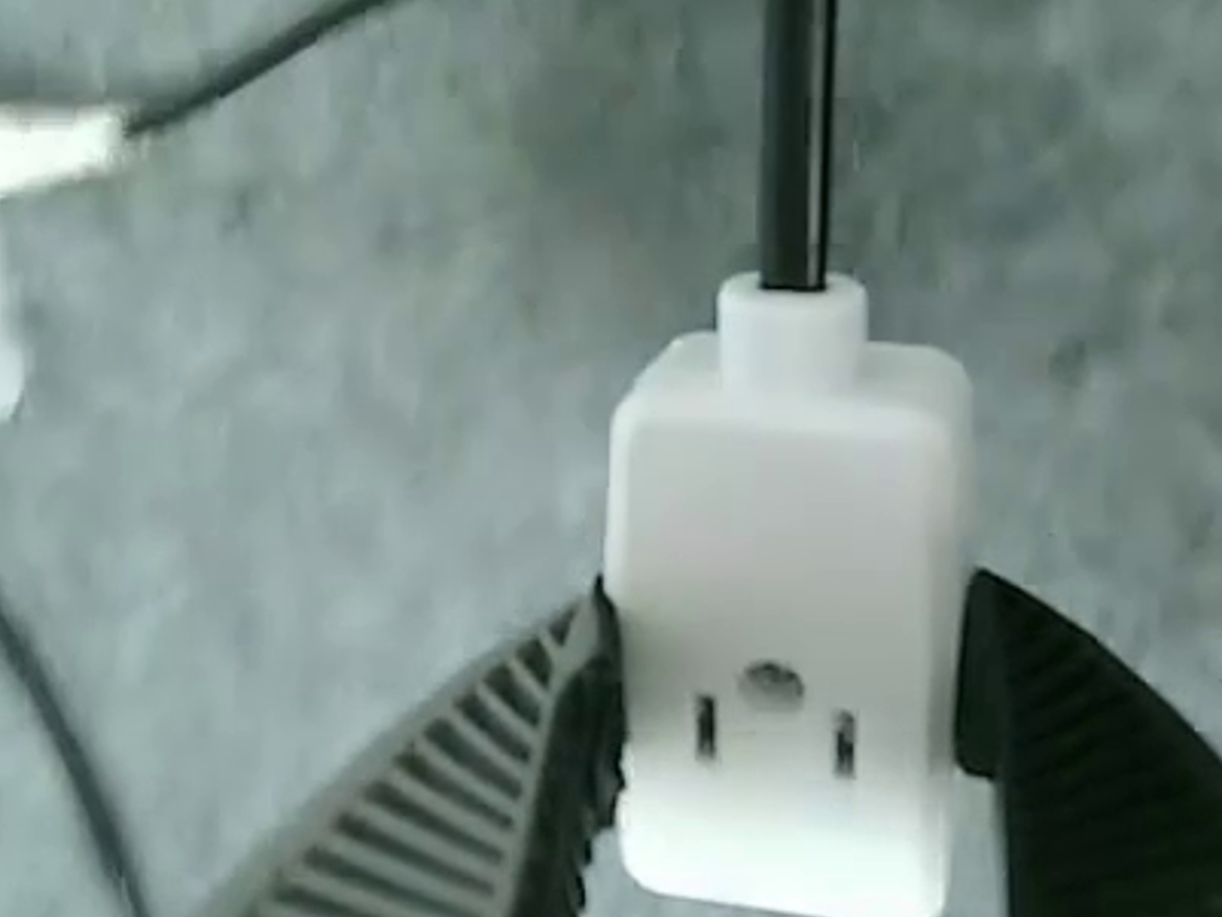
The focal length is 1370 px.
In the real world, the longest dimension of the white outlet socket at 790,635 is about 0.06m.
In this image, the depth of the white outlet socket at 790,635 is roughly 0.12m.
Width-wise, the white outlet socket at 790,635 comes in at 0.03m.
